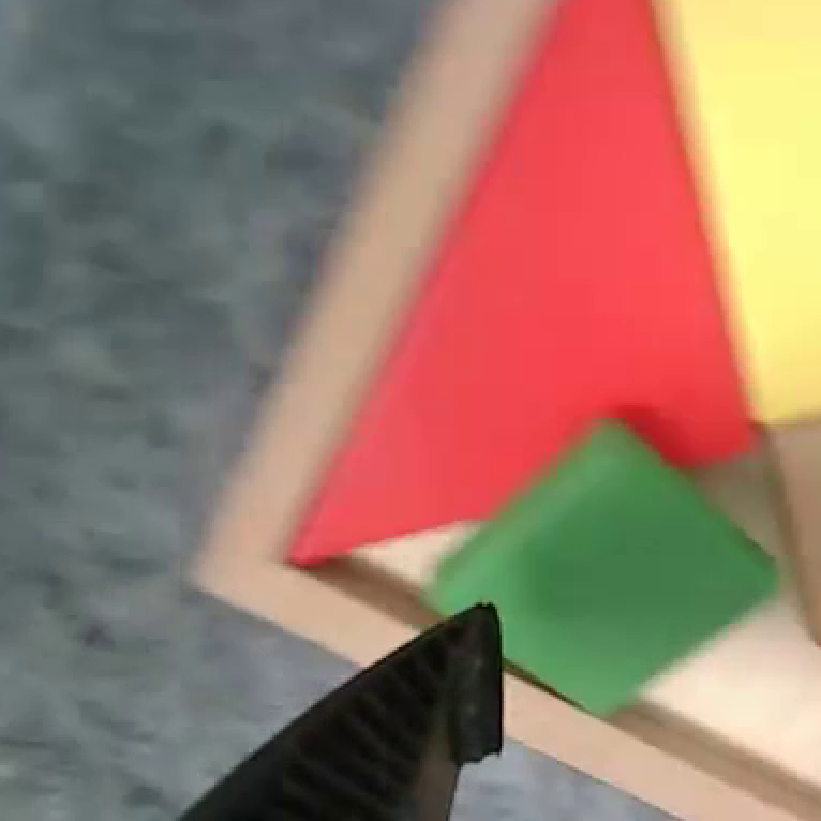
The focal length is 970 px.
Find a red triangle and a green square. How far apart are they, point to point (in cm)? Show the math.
Red triangle: at (564, 314), depth ≈ 13.8 cm
Green square: at (611, 566), depth ≈ 14.2 cm
Offset across the image ≈ 3.7 cm
Depth offset = 14.2 - 13.8 = 0.4 cm
Distance = √(offset across the image² + depth offset²) = √(3.7² + 0.4²) = 3.7 cm
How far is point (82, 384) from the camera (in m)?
0.143
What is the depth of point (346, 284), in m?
0.136
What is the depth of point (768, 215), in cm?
12.9
